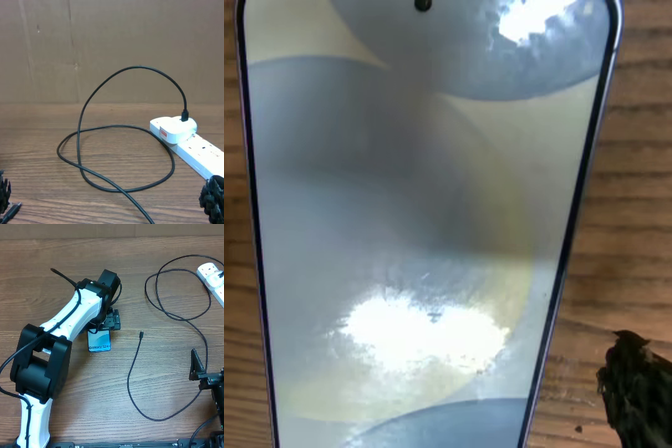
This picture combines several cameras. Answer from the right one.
[request] Range to the smartphone near x=423, y=224, in cm?
[reply] roughly 9.6 centimeters
[request] Pixel x=243, y=49 nearer to the lens than pixel x=463, y=417? Reply YES or NO.
[reply] YES
[request] Let me know the depth of pixel x=260, y=116. [cm]
[reply] roughly 8.4 centimeters
[request] How far apart, point to point, are pixel x=306, y=97 and the smartphone near x=423, y=224, in cm?
[reply] roughly 3.9 centimeters
[request] Please determine how far apart pixel x=463, y=417 and pixel x=319, y=44 are. [cm]
[reply] roughly 10.4 centimeters
[request] Any idea how far pixel x=306, y=35 is from pixel x=260, y=116, in cm?
[reply] roughly 2.0 centimeters
